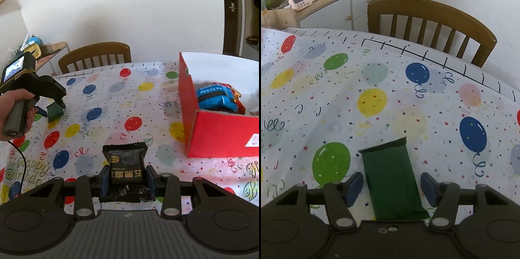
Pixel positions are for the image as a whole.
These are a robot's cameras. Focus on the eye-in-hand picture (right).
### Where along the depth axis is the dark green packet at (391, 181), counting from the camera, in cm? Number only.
15.5

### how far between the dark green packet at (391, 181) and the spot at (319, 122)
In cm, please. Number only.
11.3

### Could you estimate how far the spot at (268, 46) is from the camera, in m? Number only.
0.261

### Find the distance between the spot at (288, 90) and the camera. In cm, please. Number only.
21.8

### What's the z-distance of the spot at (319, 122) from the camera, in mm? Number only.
189

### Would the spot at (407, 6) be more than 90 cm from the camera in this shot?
No

